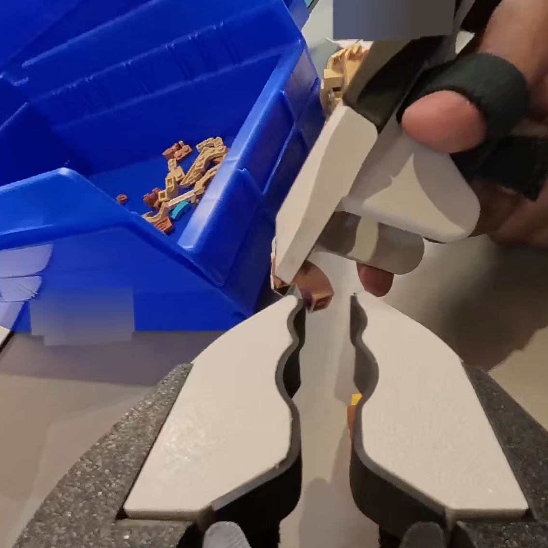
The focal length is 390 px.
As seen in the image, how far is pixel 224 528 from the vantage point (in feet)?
0.18

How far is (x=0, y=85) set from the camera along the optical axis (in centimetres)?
41.6

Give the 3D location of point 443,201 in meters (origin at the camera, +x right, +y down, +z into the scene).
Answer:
(0.058, -0.023, 0.128)

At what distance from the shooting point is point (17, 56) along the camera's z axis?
42.4cm

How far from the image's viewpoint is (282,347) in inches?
3.91

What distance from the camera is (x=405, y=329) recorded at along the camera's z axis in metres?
0.10

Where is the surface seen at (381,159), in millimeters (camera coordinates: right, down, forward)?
(36, -36, 128)

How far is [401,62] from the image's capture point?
0.12 m

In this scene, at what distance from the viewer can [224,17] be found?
12.06 inches

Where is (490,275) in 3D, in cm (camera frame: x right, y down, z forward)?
(11.4, 0.2, 19.0)

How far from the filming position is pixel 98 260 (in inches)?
8.22

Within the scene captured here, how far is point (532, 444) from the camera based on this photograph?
63 millimetres
